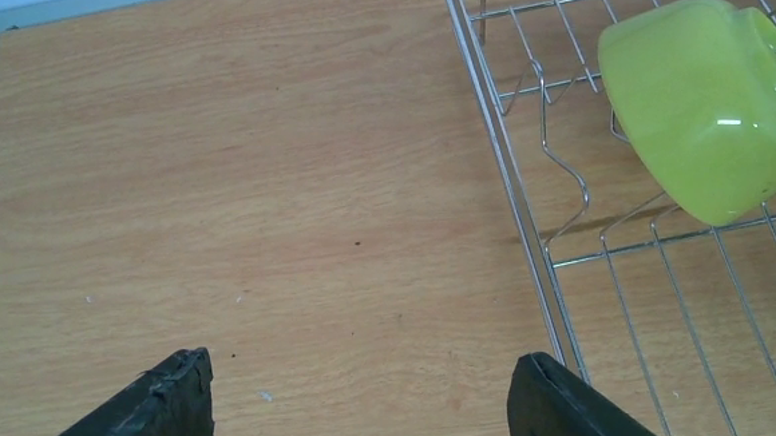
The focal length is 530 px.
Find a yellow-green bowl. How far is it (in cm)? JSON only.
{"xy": [696, 68], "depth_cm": 21.4}
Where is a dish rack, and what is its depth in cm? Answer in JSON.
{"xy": [660, 305], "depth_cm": 29.9}
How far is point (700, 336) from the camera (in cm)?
29.1
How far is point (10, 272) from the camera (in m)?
0.352
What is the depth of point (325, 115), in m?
0.362
